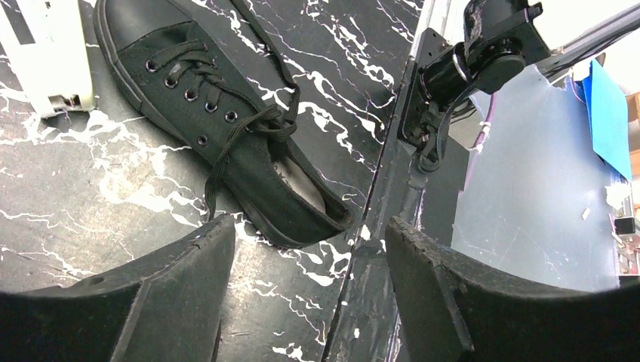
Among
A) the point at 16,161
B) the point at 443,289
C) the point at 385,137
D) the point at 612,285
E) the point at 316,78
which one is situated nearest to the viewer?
the point at 443,289

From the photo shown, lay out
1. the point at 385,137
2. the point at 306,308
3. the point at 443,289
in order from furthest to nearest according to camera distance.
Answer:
1. the point at 385,137
2. the point at 306,308
3. the point at 443,289

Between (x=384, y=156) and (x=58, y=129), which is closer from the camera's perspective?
(x=58, y=129)

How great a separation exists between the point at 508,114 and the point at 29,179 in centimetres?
59.3

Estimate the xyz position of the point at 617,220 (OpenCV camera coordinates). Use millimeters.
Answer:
(551, 66, 585)

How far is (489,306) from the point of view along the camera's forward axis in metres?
0.061

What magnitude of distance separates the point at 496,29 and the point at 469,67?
49 millimetres

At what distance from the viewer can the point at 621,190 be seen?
625 millimetres

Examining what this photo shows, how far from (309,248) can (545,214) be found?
404 mm

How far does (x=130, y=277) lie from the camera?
0.255 ft

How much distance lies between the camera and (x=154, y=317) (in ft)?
0.242

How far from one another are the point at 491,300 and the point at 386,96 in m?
0.363

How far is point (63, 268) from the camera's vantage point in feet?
0.695

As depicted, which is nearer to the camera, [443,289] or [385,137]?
[443,289]

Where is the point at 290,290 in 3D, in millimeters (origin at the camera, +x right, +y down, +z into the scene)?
(-20, 91, 279)

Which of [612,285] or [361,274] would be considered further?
[612,285]

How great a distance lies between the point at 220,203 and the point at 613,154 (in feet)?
2.529

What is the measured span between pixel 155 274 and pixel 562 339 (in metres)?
0.084

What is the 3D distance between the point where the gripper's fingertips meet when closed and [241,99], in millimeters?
129

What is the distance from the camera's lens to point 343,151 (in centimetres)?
34.3

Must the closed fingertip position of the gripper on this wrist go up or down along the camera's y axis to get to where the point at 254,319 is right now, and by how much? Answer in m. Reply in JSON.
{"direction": "down", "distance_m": 0.090}

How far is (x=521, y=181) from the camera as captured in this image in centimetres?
48.3

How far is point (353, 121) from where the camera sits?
36.1 centimetres

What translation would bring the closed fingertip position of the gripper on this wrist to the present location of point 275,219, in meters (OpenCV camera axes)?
(-0.027, 0.009, 0.100)

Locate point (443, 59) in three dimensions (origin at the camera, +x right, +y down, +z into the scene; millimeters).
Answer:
(153, -148, 385)

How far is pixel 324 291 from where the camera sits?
292mm

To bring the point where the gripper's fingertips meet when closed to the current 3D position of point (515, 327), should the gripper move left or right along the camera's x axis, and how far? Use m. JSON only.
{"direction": "right", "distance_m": 0.035}
